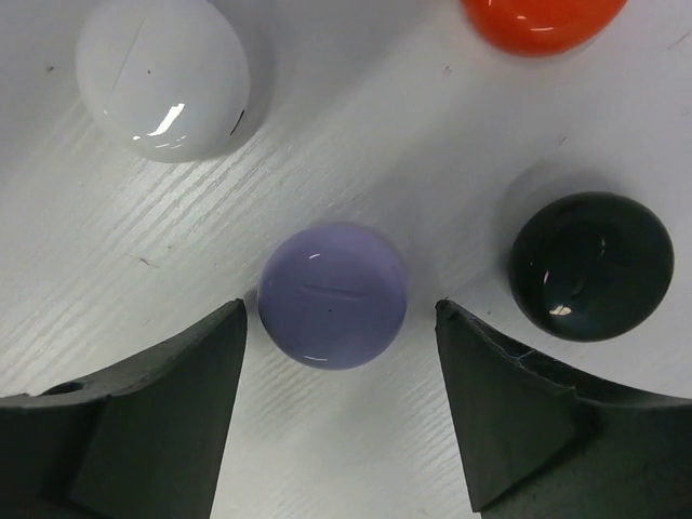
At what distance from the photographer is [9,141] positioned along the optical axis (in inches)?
5.50

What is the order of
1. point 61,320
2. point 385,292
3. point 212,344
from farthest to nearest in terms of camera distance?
point 61,320 > point 385,292 > point 212,344

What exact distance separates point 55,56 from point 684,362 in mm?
242

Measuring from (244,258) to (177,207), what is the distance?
29 millimetres

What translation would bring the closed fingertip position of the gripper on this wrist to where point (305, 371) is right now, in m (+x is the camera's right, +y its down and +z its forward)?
(-0.013, 0.025, 0.009)

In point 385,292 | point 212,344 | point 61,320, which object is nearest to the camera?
point 212,344

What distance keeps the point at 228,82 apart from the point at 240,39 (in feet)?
0.068

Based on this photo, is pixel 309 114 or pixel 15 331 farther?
pixel 15 331

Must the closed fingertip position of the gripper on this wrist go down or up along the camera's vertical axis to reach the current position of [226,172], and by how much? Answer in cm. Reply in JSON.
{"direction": "up", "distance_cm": 4.6}

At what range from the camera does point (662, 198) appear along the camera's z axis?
14.0 centimetres

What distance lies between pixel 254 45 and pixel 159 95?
1.35 inches

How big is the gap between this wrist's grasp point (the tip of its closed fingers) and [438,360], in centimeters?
4.2

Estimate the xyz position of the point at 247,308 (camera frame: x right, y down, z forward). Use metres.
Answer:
(-0.036, 0.017, 0.153)

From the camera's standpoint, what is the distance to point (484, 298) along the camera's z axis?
15.0cm

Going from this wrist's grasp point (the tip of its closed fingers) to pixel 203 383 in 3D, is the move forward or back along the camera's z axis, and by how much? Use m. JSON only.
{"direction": "back", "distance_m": 0.046}

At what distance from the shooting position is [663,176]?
0.454 feet

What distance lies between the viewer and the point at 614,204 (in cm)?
12.5

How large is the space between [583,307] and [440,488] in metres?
0.096

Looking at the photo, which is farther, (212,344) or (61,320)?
(61,320)

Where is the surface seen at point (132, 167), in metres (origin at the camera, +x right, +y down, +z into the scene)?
(-0.072, -0.032, 0.141)

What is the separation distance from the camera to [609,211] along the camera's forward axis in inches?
4.92

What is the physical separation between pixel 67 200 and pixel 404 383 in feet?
0.450

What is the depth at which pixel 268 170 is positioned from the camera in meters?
0.140

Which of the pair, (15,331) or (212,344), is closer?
(212,344)

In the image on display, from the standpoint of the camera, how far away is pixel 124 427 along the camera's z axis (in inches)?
2.63

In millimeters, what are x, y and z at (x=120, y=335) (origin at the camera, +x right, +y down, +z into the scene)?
(-84, 28, 157)

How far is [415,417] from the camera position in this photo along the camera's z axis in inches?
6.43
